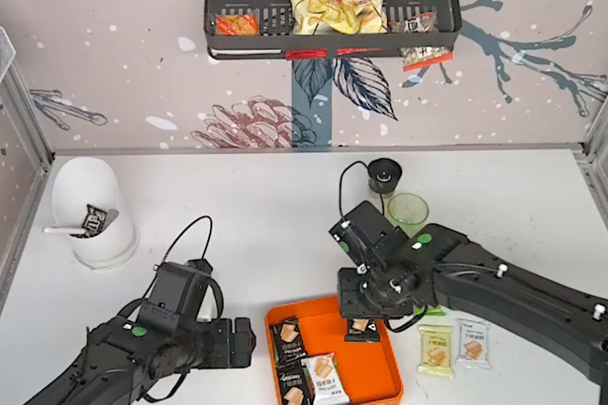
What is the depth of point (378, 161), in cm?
103.2
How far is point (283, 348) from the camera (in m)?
0.908
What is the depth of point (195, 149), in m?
1.268
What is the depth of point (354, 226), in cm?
68.7
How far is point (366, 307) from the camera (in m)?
0.765
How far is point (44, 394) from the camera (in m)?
0.520
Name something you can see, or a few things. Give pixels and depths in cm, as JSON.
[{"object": "cream yellow cookie packet", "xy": [436, 359], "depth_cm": 91.4}]
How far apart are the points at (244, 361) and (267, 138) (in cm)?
59.3
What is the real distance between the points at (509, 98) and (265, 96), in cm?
50.8
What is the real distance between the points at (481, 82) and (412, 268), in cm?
70.1
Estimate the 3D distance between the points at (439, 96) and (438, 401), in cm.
61.5
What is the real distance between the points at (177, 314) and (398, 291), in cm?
25.7
